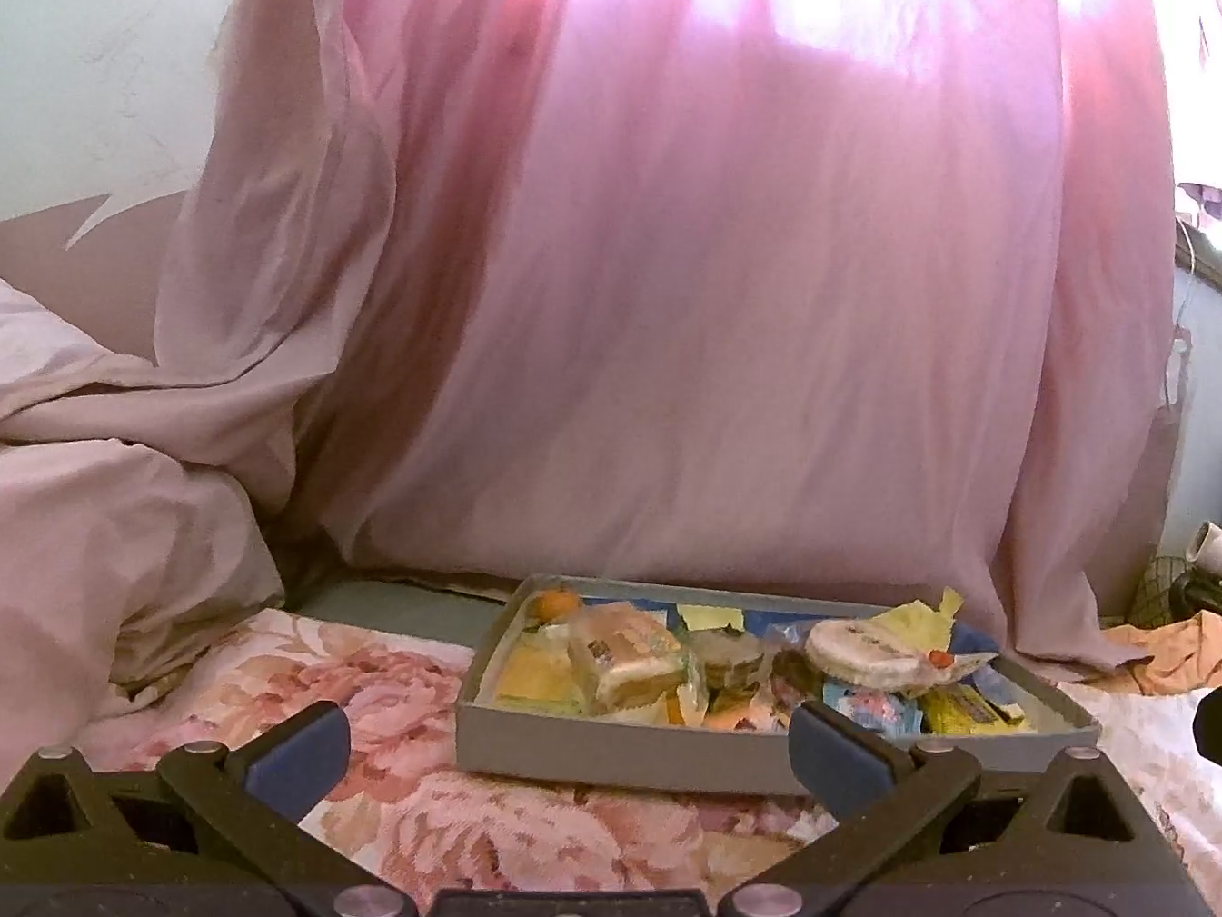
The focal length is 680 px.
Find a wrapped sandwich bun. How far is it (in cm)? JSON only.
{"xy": [630, 663], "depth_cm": 32.0}
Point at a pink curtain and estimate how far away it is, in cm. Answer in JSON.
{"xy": [699, 282], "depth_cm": 55.2}
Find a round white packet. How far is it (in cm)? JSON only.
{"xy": [862, 652], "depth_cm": 37.4}
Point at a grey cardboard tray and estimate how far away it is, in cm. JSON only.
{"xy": [617, 759], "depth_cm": 29.5}
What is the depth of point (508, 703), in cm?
37.7
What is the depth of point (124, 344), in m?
0.573
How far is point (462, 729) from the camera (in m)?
0.299
